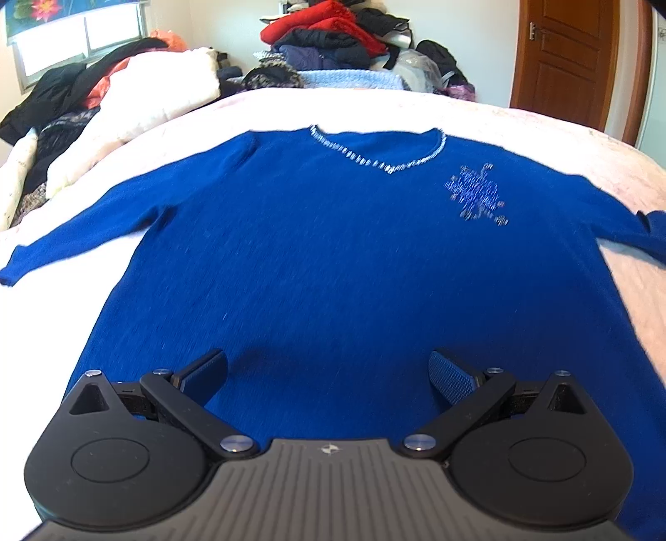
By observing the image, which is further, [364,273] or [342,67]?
[342,67]

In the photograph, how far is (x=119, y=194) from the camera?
294 mm

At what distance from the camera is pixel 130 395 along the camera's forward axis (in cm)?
8.2

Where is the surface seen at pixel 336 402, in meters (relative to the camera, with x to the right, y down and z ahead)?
(0.003, 0.064, 0.148)

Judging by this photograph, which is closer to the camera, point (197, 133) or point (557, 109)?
point (197, 133)

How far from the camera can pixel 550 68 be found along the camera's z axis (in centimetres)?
138.9

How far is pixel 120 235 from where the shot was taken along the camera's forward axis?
0.25 m

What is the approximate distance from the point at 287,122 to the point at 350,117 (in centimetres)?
10.0

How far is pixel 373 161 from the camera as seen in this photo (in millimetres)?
317

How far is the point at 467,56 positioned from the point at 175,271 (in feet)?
7.59

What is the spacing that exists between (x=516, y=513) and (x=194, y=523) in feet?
0.18

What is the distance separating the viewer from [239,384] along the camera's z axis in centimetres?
15.7

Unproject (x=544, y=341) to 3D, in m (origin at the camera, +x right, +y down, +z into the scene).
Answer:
(0.132, 0.041, 0.156)

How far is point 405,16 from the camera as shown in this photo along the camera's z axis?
1.51m

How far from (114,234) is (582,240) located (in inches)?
17.33

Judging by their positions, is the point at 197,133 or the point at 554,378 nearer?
the point at 554,378

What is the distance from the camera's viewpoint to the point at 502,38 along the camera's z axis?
1.42 m
